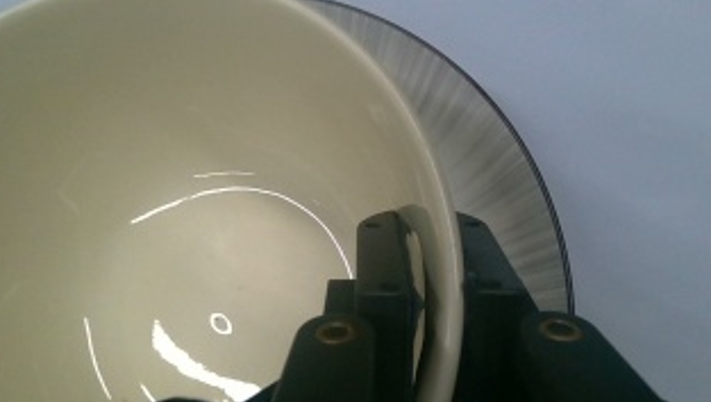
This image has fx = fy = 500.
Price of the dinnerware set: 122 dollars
Tell me the distance from the viewpoint to the point at 235,28. No need to be exact. Answer: ~0.12 metres
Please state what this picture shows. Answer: The picture shows a black two-fingered gripper positioned around the rim of a glossy cream-coloured bowl, with a grey, dark-edged round object beneath it.
Quick one: the point at 3,119 or the point at 630,78, which is farther out from the camera? Answer: the point at 630,78
What's the range from the camera to the plate located at 498,173? No need to be exact. Answer: ~0.13 metres
The point located at 123,230 is how far from the camera? No need to be exact. Answer: ~0.17 metres
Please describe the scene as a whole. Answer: A shiny cream-coloured bowl is seen from above, with the black jaws of a gripper on either side of its rim. Beneath the bowl is a grey, streaked round item with a dark edge, which resembles a plate. The surrounding surface is plain and pale bluish-grey.
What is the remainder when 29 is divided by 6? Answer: The remainder is 5.
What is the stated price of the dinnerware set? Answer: 122 dollars
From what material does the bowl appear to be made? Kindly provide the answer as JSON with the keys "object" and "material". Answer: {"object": "bowl", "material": "glazed ceramic"}
